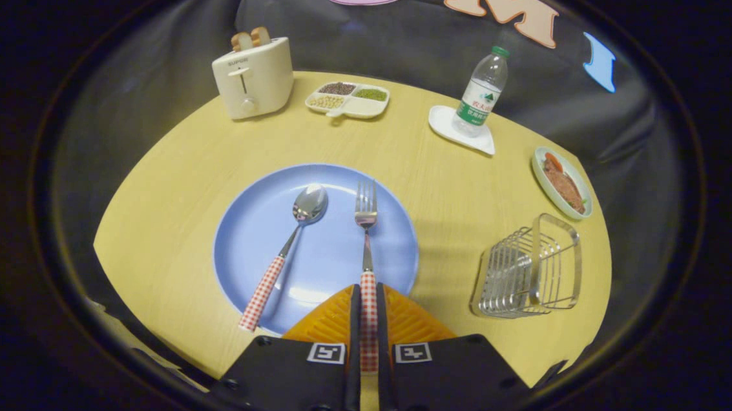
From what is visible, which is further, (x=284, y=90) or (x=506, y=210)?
(x=284, y=90)

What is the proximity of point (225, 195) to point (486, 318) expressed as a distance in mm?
396

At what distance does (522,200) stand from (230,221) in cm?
43.6

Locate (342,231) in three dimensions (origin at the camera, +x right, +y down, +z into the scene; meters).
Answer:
(-0.026, 0.034, 0.235)

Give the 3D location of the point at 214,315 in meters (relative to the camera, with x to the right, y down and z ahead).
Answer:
(-0.179, 0.148, 0.164)

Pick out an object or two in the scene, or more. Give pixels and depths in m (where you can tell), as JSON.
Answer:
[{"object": "blue plate", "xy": [258, 248], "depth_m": 0.211}, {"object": "wire cutlery holder", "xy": [529, 273]}, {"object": "spoon", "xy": [290, 248], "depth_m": 0.218}, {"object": "toaster", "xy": [252, 79], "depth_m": 0.268}, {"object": "water bottle", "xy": [484, 93]}, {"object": "round yellow table", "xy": [174, 177]}]

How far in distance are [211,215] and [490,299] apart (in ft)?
1.190

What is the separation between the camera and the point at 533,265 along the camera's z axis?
5.05 inches

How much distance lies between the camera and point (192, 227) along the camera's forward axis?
22.4 cm

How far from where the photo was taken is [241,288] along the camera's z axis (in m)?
0.177

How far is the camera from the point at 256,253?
0.678 ft

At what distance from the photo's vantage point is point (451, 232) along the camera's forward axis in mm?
255

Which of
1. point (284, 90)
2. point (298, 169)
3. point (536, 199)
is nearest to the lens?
point (298, 169)

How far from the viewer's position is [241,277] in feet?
0.608

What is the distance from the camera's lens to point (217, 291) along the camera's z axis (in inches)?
7.22

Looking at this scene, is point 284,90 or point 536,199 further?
point 284,90

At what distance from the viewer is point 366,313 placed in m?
0.115

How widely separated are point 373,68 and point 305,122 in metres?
0.354
